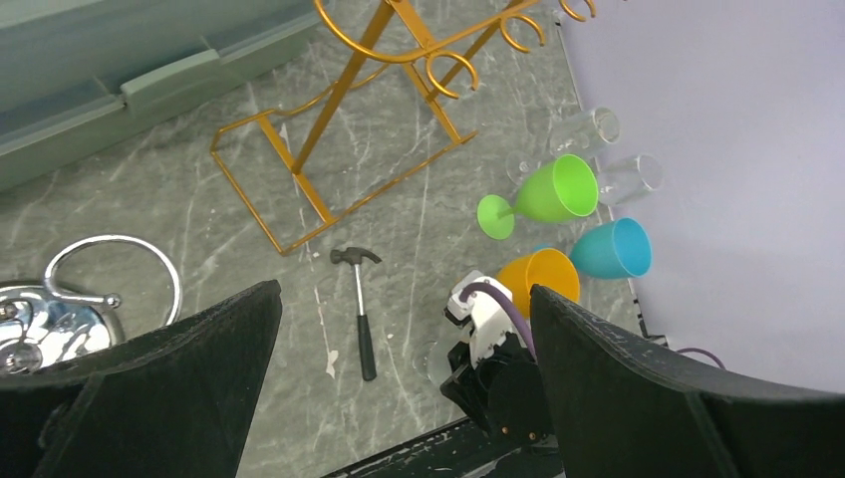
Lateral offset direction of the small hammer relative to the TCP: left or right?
Left, that's it.
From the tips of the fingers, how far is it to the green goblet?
Approximately 43.3 cm.
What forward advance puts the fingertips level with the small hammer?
Something like 25.0 cm.
